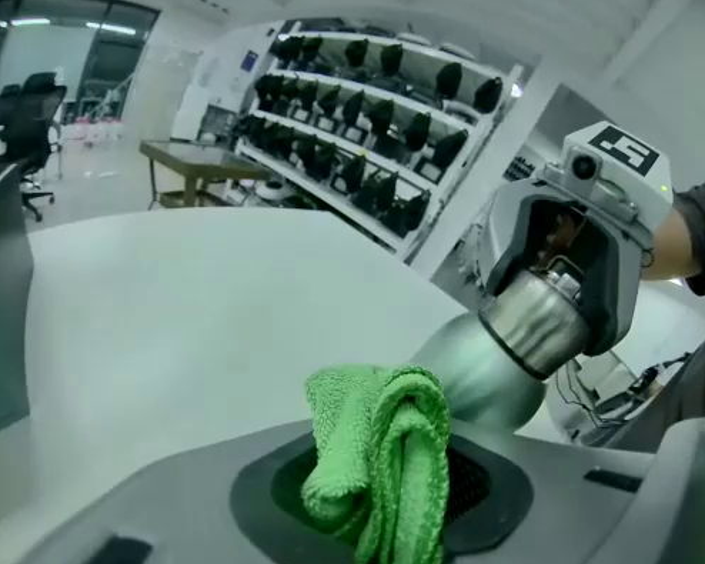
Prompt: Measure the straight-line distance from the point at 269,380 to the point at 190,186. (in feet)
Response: 4 ft

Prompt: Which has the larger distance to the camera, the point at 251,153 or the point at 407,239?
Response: the point at 251,153

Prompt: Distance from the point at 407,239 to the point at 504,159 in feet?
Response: 4 ft

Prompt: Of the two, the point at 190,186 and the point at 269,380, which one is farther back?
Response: the point at 190,186

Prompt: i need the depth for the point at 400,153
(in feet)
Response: 5 ft

